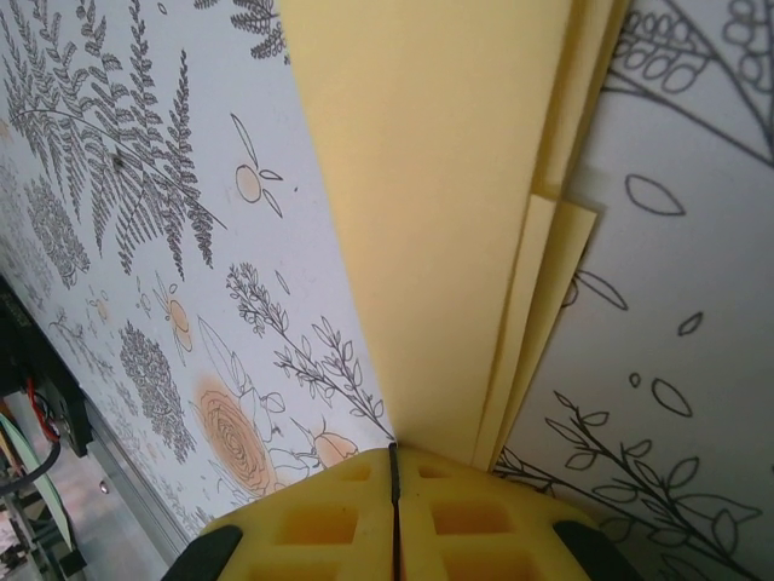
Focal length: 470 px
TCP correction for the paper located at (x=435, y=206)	0.5 centimeters right; 5.5 centimeters up
